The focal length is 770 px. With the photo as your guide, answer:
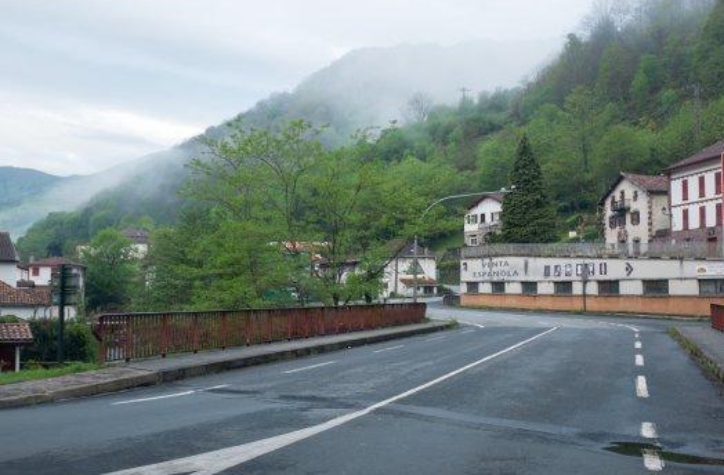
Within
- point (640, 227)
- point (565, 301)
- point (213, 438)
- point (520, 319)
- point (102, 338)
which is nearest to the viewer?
point (213, 438)

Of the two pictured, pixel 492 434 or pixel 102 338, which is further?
pixel 102 338

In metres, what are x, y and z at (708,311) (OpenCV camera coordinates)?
(23.96, 5.12, 53.65)

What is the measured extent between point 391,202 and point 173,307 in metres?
31.5

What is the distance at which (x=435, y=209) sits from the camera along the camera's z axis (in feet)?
124

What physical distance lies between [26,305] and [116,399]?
175ft

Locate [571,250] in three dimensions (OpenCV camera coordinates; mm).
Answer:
(17354, 1086, 64131)

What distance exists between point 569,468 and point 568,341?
20.2 meters

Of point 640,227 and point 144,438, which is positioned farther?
point 640,227

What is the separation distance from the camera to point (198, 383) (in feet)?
48.8

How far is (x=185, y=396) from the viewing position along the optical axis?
41.0ft

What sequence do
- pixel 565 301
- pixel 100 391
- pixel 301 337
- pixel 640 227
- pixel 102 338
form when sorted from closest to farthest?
1. pixel 100 391
2. pixel 102 338
3. pixel 301 337
4. pixel 565 301
5. pixel 640 227

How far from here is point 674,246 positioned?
56.8 metres

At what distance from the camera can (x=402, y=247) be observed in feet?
115

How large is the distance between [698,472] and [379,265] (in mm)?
27969

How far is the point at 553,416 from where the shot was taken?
10220 mm

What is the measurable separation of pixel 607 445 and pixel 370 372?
827 cm

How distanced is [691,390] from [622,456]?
664 centimetres

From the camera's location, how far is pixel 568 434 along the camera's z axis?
29.2 feet

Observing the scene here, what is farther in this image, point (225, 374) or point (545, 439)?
point (225, 374)

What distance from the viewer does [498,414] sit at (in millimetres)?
10235

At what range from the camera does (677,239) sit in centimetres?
6780

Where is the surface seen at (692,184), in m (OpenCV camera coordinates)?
(28.32, -4.56, 66.30)
